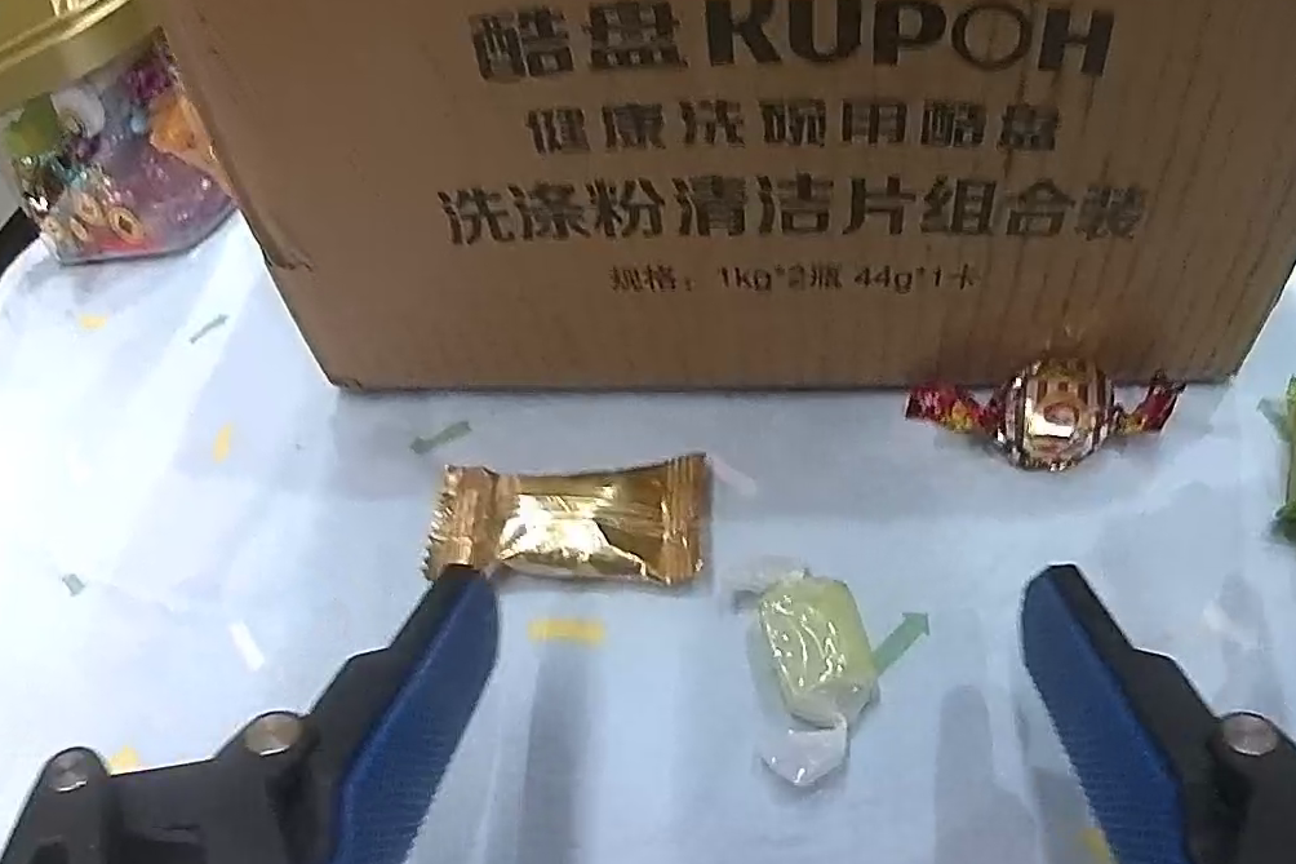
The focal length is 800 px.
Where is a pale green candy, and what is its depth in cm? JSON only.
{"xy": [815, 629], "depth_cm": 13.5}
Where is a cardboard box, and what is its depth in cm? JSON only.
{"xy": [742, 12], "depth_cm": 11.2}
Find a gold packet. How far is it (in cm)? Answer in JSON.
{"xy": [607, 524], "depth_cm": 15.4}
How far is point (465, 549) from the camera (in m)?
0.150
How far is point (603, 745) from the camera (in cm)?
12.9
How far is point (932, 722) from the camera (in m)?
0.130
